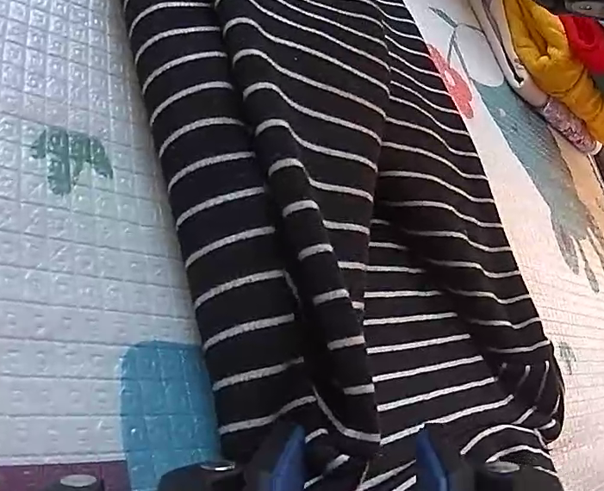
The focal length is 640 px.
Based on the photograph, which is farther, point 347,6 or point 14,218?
point 347,6

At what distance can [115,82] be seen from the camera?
0.640ft

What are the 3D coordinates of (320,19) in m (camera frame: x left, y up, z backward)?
(-0.006, 0.092, -0.252)

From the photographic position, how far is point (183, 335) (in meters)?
0.172

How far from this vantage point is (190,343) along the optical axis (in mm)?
172

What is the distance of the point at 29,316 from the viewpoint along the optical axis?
0.140 m

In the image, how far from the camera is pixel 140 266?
17.2 cm

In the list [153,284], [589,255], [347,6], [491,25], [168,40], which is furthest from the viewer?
[491,25]

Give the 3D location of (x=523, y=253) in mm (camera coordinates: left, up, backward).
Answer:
(-140, -4, -392)

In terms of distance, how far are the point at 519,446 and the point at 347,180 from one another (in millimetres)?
129

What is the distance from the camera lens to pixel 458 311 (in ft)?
0.874

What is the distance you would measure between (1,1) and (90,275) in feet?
0.303

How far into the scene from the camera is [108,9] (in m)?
0.207

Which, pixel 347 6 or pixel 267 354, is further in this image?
pixel 347 6

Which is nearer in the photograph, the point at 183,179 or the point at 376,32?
the point at 183,179

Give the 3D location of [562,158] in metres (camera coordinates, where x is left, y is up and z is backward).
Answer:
(-0.252, 0.089, -0.588)

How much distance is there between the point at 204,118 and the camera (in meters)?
0.187

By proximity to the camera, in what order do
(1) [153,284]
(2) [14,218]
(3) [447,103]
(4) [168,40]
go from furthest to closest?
1. (3) [447,103]
2. (4) [168,40]
3. (1) [153,284]
4. (2) [14,218]

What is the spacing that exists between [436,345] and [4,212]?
0.543 feet

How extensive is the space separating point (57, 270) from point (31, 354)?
24 millimetres

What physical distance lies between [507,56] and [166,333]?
50.1cm

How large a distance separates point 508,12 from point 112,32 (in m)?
0.480

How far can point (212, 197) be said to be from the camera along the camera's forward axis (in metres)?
0.180
